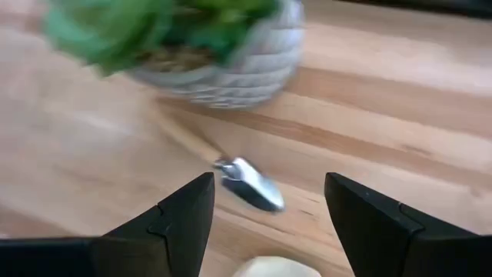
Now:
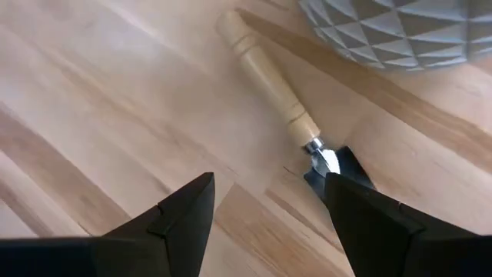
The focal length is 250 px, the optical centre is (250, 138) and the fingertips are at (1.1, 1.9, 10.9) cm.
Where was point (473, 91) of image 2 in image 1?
[291, 104]
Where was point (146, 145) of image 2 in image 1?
[124, 198]
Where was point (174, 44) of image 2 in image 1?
[125, 128]
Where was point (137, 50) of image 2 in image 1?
[104, 139]
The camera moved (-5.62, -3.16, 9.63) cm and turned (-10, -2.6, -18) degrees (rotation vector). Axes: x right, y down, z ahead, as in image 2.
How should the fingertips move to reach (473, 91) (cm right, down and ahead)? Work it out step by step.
In image 1: (291, 104)
Lens distortion: small
Without the rotation = (291, 104) rotated by (10, 2.6, 18) degrees = (320, 75)
Shift in x = 320 - 473 = -153 px
Pixels from centre = 320 - 250 = 70 px
Depth = (focal length · move right - pixels from centre · move ahead) / shift = (250 · (-5.62) - 70 · 9.63) / (-153) = (-1405 - 674.1) / (-153) = -2079.1 / (-153) = 13.6 cm
Right of the camera ≈ 12.3 cm
Down from the camera ≈ -2.6 cm
From the fingertips = (right, down, depth) - fingertips = (12.3, -2.6, 13.6) - (1.1, 1.9, 10.9) = (11.2, -4.5, 2.7) cm
If I closed now, would that point be between the fingertips? no
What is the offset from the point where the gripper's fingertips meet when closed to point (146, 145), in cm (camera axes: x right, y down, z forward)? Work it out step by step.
In image 1: (124, 198)
Lens distortion: small
Without the rotation = (124, 198) rotated by (10, 2.6, 18) degrees = (134, 115)
Shift in y = 115 - 145 = -30 px
Pixels from centre = 115 - 138 = -23 px
Depth = (focal length · move down - pixels from centre · move ahead) / shift = (250 · (-3.16) - (-23) · 9.63) / (-30) = (-790 - (-221.49)) / (-30) = -568.51 / (-30) = 19.0 cm
Right of the camera = (x - centre x) · depth / focal length = (146 - 250) · 19.0 / 250 = -7.9 cm
Down from the camera = (y - centre y) · depth / focal length = (145 - 138) · 19.0 / 250 = 0.5 cm
From the fingertips = (right, down, depth) - fingertips = (-7.9, 0.5, 19.0) - (1.1, 1.9, 10.9) = (-9.0, -1.4, 8.1) cm
If I closed now, would that point be between the fingertips? no
